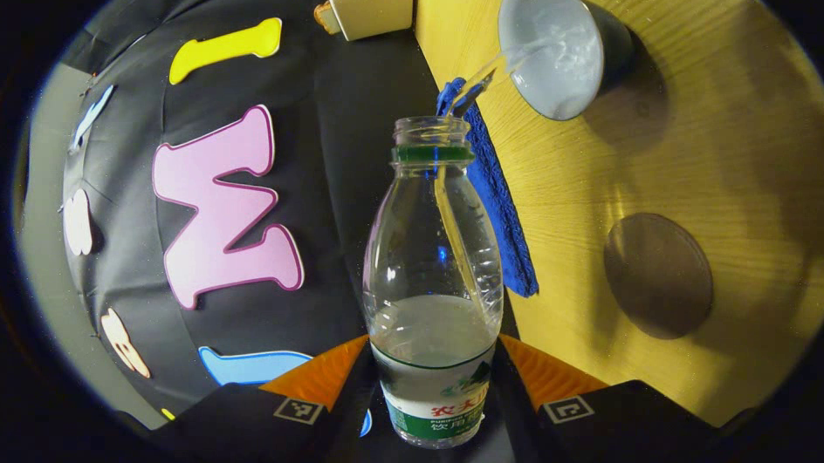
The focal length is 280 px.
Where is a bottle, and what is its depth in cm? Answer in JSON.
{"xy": [431, 259], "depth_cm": 9.6}
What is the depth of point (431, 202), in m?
0.10
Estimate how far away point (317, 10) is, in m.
0.36
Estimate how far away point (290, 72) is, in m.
0.44
